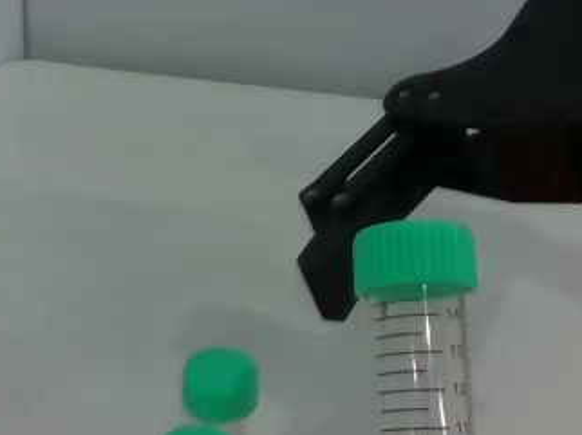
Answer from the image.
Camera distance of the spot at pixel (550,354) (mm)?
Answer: 527 mm from the camera.
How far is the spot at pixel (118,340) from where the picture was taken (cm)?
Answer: Depth: 49.8 cm.
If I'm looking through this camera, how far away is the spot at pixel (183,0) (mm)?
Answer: The camera is 771 mm from the spot at pixel (183,0).
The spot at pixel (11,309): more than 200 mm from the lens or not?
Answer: Yes.
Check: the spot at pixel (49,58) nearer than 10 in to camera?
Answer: No.
